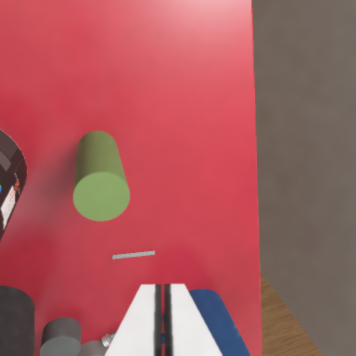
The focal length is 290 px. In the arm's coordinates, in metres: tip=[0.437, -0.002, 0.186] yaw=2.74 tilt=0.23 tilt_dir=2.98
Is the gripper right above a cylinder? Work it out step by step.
Cylinder: pixel (99, 178)
Going straight down, the gripper lands at: (120, 150)
Offset right in the image ≈ -0.018 m
Offset up in the image ≈ 0.014 m (measured in the arm's xy plane; from this camera angle, the point appears below the landing spot)
Image right, in the arm's axes = (cos(yaw), sin(yaw)) = (cos(2.74), sin(2.74)) = (-0.920, 0.391)
Image up, in the arm's axes = (-sin(yaw), cos(yaw)) = (-0.391, -0.920)
Move = offset right × image right + offset up × image up = -0.018 × (-0.920, 0.391) + 0.014 × (-0.391, -0.920) = (0.011, -0.020) m
Goal = tip + move = (0.437, -0.002) + (0.011, -0.020) = (0.448, -0.022) m
Length of the move = √(0.011² + (-0.020)²) = 0.023 m
Lined up (within 0.02 m)? 0.023 ≥ 0.02, so no
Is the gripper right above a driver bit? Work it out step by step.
Driver bit: pixel (133, 254)
Going straight down, the gripper lands at: (120, 150)
Offset right in the image ≈ 0.006 m
Offset up in the image ≈ -0.103 m
Image right, in the arm's axes = (cos(yaw), sin(yaw)) = (cos(2.74), sin(2.74)) = (-0.920, 0.391)
Image up, in the arm's axes = (-sin(yaw), cos(yaw)) = (-0.391, -0.920)
Move = offset right × image right + offset up × image up = 0.006 × (-0.920, 0.391) + (-0.103) × (-0.391, -0.920) = (0.035, 0.097) m
Goal = tip + move = (0.437, -0.002) + (0.035, 0.097) = (0.472, 0.095) m
Length of the move = √(0.035² + 0.097²) = 0.103 m
Lined up (within 0.02 m)? 0.103 ≥ 0.02, so no
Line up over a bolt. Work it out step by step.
Bolt: pixel (107, 338)
Going straight down, the gripper lands at: (120, 150)
Offset right in the image ≈ -0.028 m
Offset up in the image ≈ -0.206 m
Image right, in the arm's axes = (cos(yaw), sin(yaw)) = (cos(2.74), sin(2.74)) = (-0.920, 0.391)
Image up, in the arm's axes = (-sin(yaw), cos(yaw)) = (-0.391, -0.920)
Move = offset right × image right + offset up × image up = -0.028 × (-0.920, 0.391) + (-0.206) × (-0.391, -0.920) = (0.106, 0.179) m
Goal = tip + move = (0.437, -0.002) + (0.106, 0.179) = (0.543, 0.177) m
Length of the move = √(0.106² + 0.179²) = 0.208 m
Lined up already (within 0.02 m)? 0.208 ≥ 0.02, so no
